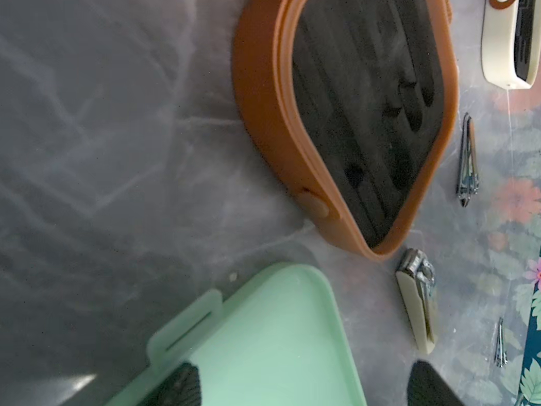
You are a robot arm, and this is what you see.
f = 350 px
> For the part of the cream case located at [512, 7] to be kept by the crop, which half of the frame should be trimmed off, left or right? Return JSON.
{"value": "left"}
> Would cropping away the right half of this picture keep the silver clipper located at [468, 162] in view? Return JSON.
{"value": "no"}
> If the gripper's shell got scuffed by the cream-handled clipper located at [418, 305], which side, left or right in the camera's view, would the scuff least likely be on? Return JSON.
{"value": "left"}
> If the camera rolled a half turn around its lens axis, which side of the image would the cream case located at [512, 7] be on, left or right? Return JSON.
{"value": "left"}
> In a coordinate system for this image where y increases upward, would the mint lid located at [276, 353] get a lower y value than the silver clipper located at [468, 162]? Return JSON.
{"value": "yes"}
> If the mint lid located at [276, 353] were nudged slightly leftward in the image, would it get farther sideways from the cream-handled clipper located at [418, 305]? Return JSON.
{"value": "yes"}
